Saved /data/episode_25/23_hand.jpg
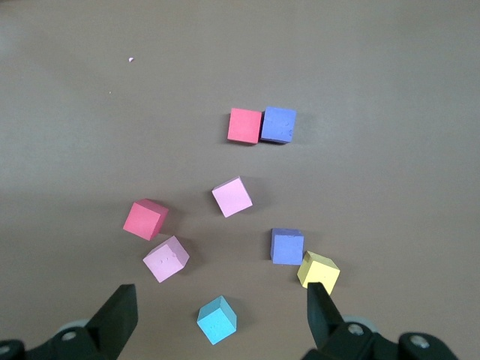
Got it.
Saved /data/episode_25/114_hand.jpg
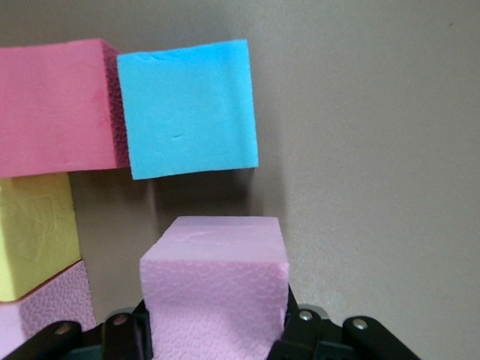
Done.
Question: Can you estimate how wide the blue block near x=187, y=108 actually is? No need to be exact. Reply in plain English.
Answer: The blue block near x=187, y=108 is roughly 60 millimetres across.

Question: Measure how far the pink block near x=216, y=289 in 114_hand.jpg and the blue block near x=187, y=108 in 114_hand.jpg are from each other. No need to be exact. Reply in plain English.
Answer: The actual distance between the pink block near x=216, y=289 in 114_hand.jpg and the blue block near x=187, y=108 in 114_hand.jpg is close to 79 millimetres.

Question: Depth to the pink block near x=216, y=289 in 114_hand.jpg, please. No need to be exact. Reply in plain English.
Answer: The pink block near x=216, y=289 in 114_hand.jpg sits 111 millimetres from the camera.

